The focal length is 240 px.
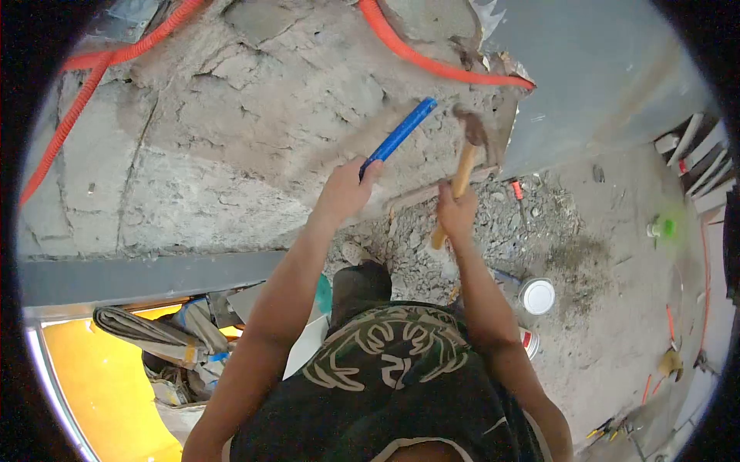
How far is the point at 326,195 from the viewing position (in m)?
0.37

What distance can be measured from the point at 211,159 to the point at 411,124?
17.19 inches

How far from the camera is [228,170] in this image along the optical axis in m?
0.48

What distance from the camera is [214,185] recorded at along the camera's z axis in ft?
1.69

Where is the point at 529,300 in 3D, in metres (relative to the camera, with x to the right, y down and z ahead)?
(0.729, 0.276, 0.985)

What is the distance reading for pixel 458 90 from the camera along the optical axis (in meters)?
0.38

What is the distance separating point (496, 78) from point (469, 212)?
0.29 metres

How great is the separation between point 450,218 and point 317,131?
34.2cm

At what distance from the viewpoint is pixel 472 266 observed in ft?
1.32

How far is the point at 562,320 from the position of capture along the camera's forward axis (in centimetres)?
108.4

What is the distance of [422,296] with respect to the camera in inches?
54.00

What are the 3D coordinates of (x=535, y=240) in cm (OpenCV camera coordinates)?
(86.3, -2.7, 113.4)

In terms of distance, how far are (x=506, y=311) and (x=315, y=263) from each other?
34.0cm

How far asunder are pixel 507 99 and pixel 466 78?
0.687 feet

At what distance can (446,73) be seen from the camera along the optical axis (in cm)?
32.5

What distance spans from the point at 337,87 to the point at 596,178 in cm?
148.5

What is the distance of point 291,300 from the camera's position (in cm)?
31.6

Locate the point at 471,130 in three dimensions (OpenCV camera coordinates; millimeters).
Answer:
(139, -178, 320)
